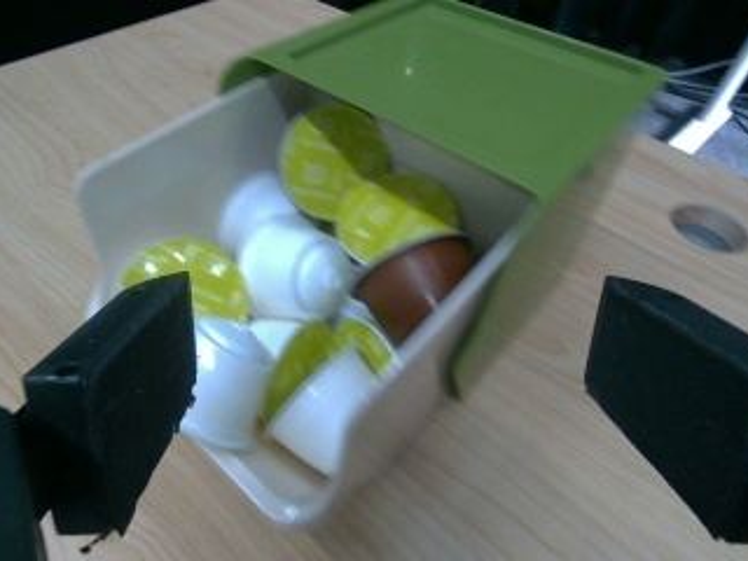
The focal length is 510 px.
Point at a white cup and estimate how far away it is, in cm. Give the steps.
Pixel: (232, 356)
Edges: (219, 445), (237, 323)
Size in pixels = √((237 − 219)² + (445 − 323)²) = 123 px
Physical size ≈ 4.2 cm
Distance = focal length × physical size / size in pixels = 510 × 4.2 / 123 = 17.4 cm
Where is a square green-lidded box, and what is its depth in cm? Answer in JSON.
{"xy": [496, 99], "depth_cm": 20.2}
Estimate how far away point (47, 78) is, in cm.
46.0
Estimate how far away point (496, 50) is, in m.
0.236
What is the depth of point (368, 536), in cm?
21.0
